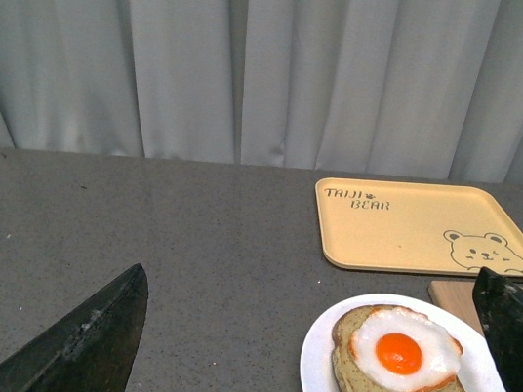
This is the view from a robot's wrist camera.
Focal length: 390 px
According to the wrist camera, the plate at [316, 378] sits relative to the claw's center line at 24 cm down.
The sideways correction needed to align the end effector with the plate at [316, 378] is 3 cm to the right.
The forward offset of the plate at [316, 378] from the gripper's fingertips along the approach axis is 15 cm.
